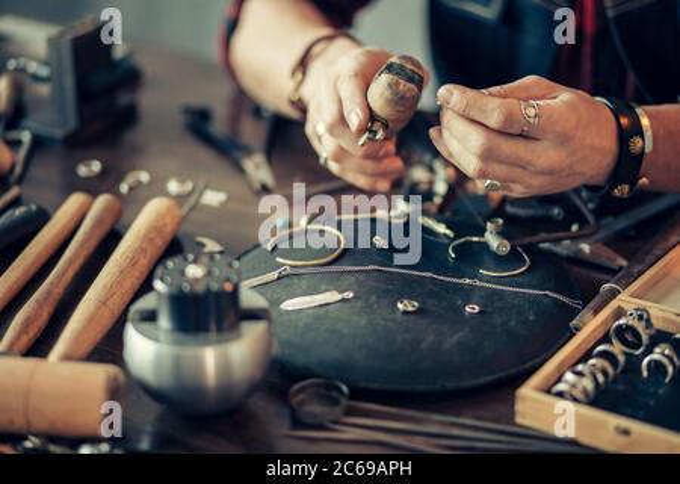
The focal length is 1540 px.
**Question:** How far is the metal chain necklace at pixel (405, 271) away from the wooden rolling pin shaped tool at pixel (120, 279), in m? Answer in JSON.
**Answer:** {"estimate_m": 0.15}

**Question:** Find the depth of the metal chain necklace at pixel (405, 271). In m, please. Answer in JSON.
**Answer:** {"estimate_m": 0.80}

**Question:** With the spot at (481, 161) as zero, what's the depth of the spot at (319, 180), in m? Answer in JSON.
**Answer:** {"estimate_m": 0.15}

